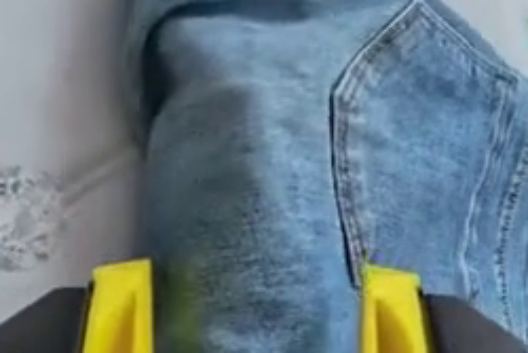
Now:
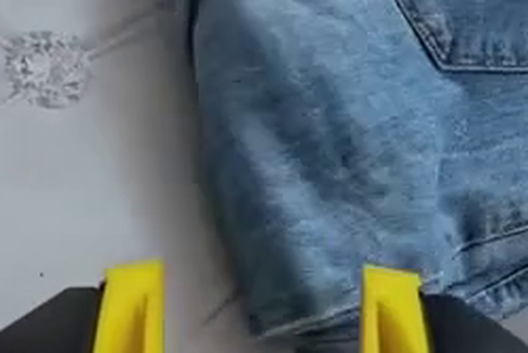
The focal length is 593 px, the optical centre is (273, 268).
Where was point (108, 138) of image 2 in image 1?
hidden
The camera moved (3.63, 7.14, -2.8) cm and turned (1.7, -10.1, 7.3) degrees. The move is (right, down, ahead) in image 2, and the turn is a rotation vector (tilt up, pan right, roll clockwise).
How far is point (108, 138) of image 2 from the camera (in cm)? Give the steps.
Same point in image 1: hidden, so can't triangulate
Depth: about 21.1 cm
